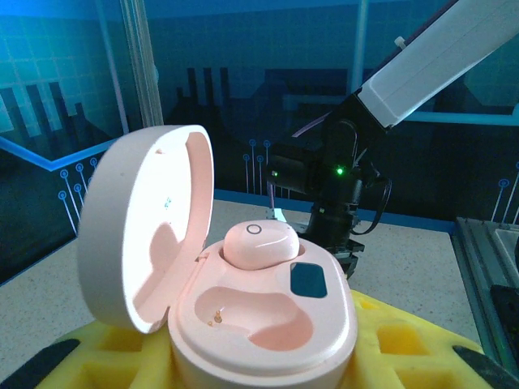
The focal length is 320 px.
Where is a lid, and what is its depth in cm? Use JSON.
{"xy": [146, 227], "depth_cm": 8.4}
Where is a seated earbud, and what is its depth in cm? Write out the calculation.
Location: (259, 243)
Endpoints: (222, 249), (297, 239)
Apparent size = √((297 - 222)² + (249 - 239)²) = 76 px
Physical size ≈ 2.3 cm
Distance = focal length × physical size / apparent size = 320 × 2.3 / 76 = 9.7 cm
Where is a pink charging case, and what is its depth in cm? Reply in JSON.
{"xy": [268, 324], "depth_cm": 7.4}
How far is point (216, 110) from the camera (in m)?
0.76
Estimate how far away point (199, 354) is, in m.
0.06
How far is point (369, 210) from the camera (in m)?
0.72
